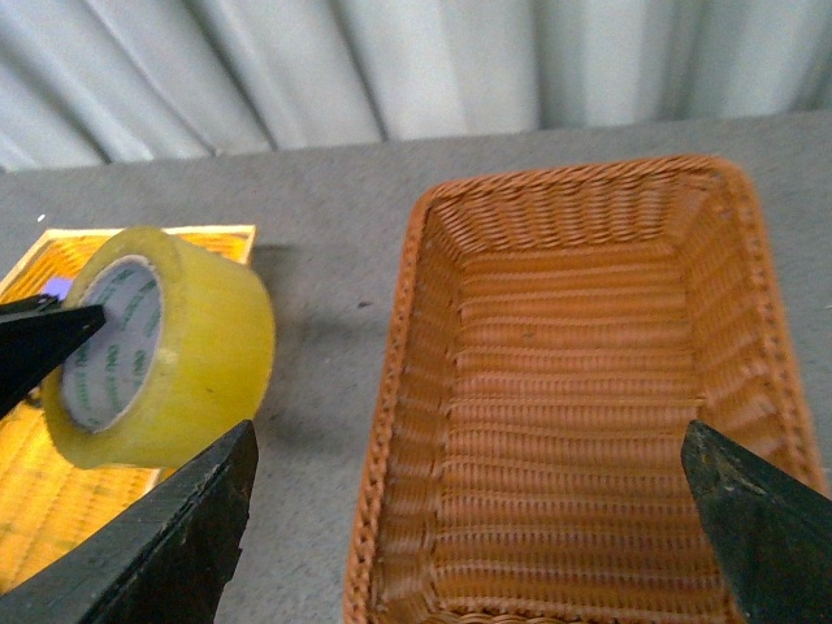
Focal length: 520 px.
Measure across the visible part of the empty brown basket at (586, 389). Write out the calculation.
Real size ≈ 24.0 cm
Edge pixels: (380, 390), (801, 390)
Apparent size = 801 - 380 = 421 px
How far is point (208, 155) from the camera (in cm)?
65.0
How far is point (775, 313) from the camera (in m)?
0.297
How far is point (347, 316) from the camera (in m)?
0.466
